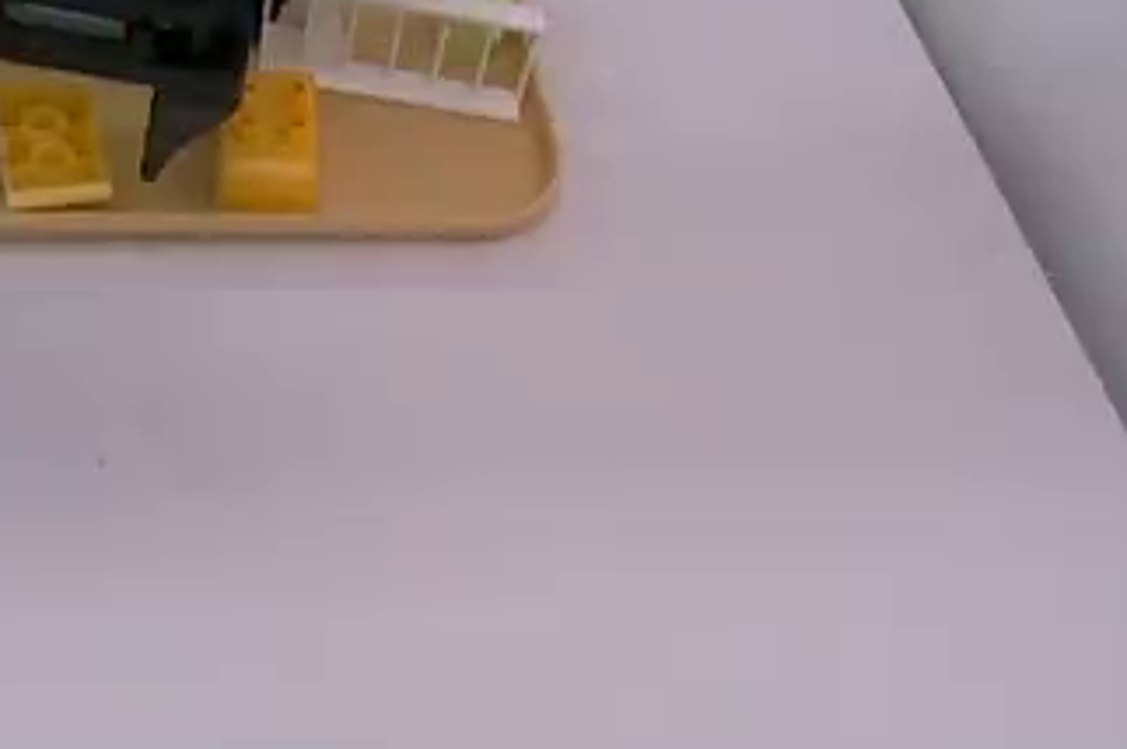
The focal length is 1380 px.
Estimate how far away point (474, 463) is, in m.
0.42
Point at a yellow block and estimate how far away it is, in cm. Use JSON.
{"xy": [271, 141], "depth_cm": 45.0}
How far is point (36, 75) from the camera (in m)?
0.47
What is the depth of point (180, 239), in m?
0.45
